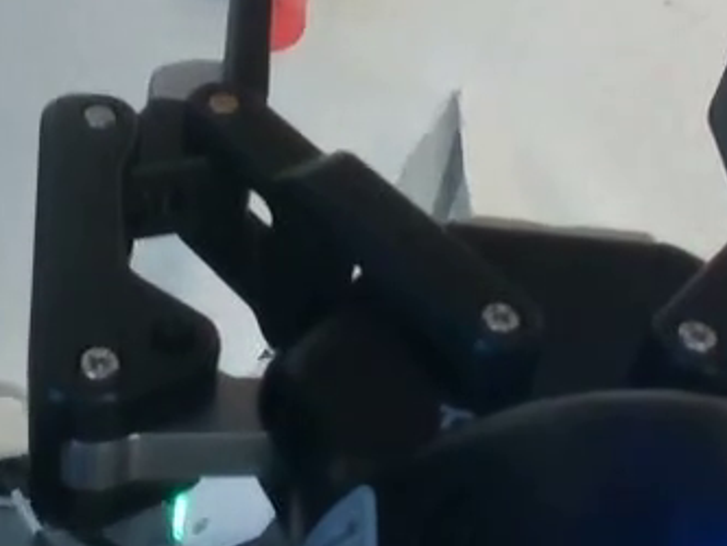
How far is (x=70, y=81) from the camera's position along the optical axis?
0.605m

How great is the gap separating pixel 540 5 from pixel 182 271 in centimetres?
23.2

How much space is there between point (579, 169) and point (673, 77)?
0.215ft

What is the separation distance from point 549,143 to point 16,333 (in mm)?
312

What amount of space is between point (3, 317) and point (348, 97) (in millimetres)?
245

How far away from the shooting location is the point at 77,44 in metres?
0.589

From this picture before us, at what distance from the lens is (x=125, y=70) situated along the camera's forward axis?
600mm

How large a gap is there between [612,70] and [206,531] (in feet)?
1.001

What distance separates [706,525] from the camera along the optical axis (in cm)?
11.2

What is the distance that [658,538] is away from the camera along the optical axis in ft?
0.363

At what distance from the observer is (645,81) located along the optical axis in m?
0.606

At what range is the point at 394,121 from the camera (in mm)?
623

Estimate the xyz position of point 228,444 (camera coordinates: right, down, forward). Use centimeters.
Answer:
(-1.5, 1.9, 14.7)

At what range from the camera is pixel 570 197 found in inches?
25.92

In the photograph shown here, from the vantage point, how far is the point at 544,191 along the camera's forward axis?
655 mm

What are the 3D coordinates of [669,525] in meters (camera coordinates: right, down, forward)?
(0.025, 0.021, 0.111)

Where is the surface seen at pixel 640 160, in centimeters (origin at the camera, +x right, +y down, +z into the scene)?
(13.2, -5.4, 64.1)
